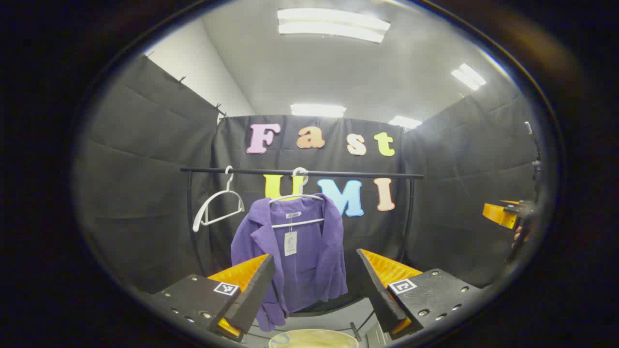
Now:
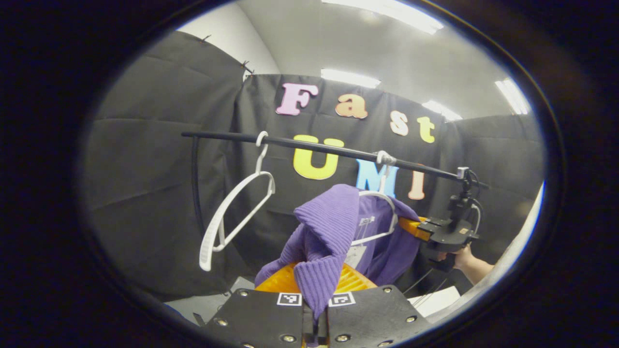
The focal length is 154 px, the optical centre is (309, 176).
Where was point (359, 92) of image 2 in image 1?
[316, 123]
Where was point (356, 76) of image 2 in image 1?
[320, 108]
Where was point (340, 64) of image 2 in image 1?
[304, 98]
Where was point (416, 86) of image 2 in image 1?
[377, 106]
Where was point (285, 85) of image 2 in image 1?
[252, 126]
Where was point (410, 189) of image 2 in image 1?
[378, 202]
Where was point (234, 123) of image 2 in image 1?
[212, 164]
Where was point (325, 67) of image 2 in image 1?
[293, 103]
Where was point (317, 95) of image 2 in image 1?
[280, 132]
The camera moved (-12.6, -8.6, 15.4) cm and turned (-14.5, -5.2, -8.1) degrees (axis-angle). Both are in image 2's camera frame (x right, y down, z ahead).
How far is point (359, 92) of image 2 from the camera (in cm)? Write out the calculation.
Match in image 1: (316, 123)
Lens distortion: too large to triangulate
Estimated depth ≈ 98.2 cm
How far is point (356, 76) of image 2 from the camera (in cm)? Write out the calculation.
Match in image 1: (320, 108)
Lens distortion: too large to triangulate
Estimated depth ≈ 210.0 cm
